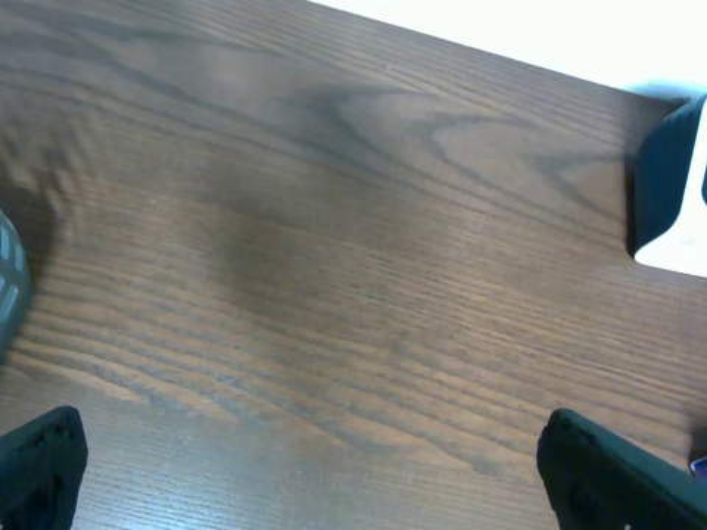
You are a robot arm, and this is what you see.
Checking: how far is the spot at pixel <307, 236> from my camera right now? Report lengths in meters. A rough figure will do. It's roughly 0.36 meters from the lens.
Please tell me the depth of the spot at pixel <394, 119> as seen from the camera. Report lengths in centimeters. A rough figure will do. The spot at pixel <394, 119> sits about 40 centimeters away.
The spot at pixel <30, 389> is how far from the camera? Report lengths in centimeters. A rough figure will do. That's 28 centimeters.
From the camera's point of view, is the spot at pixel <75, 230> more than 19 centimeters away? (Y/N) Y
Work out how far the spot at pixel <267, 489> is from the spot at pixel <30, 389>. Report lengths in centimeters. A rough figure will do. That's roughly 16 centimeters.
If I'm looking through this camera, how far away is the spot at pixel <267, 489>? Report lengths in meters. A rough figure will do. About 0.30 meters from the camera.
